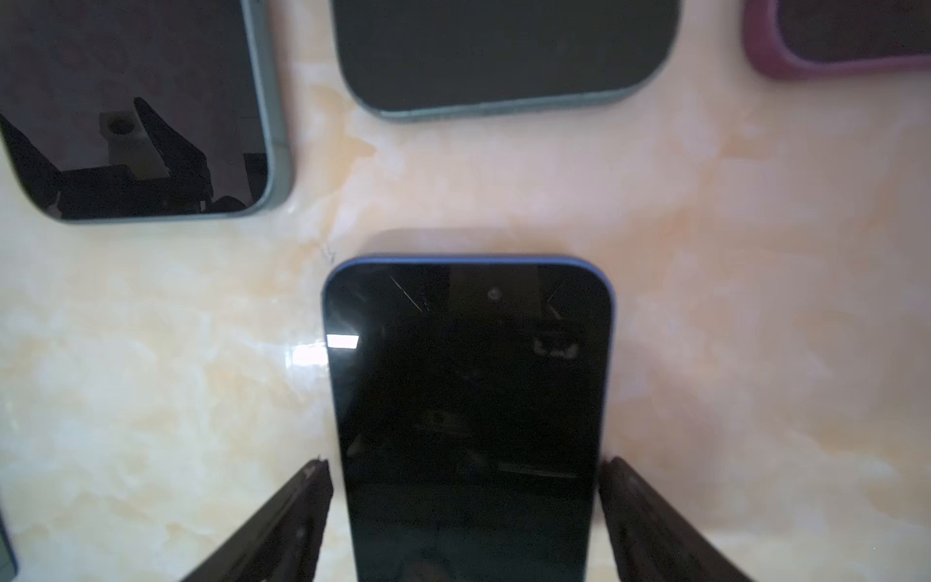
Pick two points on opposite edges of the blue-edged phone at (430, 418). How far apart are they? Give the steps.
Physical size ≈ 7.3 cm
Endpoints: (336, 418), (602, 418)
Size in pixels = 602 − 336 = 266 px
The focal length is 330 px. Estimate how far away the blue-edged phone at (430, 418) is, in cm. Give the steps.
Distance = focal length × physical size ÷ size in pixels = 330 × 7.3 ÷ 266 = 9.1 cm
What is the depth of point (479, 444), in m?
0.089
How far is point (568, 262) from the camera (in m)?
0.076
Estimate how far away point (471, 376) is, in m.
0.085
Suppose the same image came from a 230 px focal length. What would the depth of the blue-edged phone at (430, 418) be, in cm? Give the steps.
Distance = focal length × physical size ÷ size in pixels = 230 × 7.3 ÷ 266 = 6.3 cm
